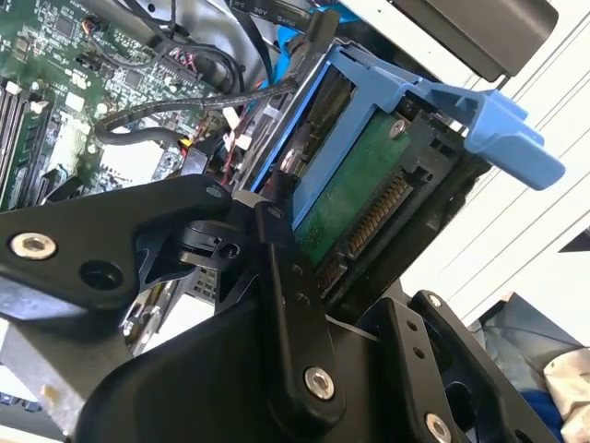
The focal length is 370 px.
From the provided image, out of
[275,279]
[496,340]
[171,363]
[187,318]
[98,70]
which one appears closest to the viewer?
[171,363]

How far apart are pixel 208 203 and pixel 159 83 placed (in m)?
0.242

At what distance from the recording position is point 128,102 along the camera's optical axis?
1.016 feet

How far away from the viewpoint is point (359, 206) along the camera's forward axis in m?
0.108

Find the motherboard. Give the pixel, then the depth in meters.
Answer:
[55,65], 0.295 meters

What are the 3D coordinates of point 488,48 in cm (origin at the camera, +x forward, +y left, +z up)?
(15.3, -8.3, 7.3)

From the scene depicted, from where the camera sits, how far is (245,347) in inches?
2.92

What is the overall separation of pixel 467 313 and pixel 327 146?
41.1 centimetres

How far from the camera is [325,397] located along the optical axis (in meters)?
0.064

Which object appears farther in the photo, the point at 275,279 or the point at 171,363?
the point at 275,279

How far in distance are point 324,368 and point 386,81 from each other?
0.291 feet

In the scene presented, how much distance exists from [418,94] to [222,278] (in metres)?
0.079

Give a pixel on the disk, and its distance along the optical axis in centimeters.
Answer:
(355, 197), 11.2 centimeters

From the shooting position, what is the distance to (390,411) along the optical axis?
3.01 inches

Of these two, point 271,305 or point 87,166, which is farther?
point 87,166

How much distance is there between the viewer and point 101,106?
307 mm

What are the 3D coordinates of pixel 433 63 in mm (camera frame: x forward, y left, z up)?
(158, -61, 68)

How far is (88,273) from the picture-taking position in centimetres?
6.8

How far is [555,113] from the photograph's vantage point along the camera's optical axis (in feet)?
1.086
